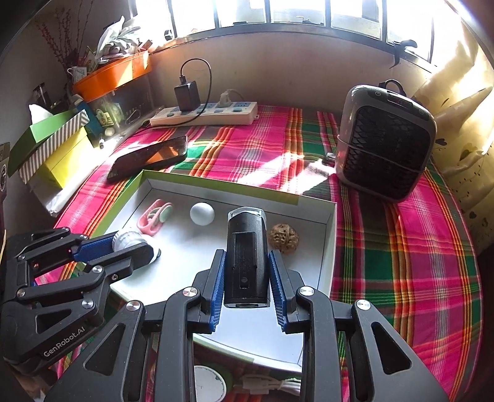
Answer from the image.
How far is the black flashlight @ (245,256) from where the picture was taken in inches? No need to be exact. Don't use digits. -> four inches
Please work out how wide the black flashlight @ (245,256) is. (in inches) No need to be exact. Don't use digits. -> one inch
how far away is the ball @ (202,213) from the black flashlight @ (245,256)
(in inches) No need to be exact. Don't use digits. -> four inches
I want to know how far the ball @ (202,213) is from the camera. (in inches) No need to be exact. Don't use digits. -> seven inches
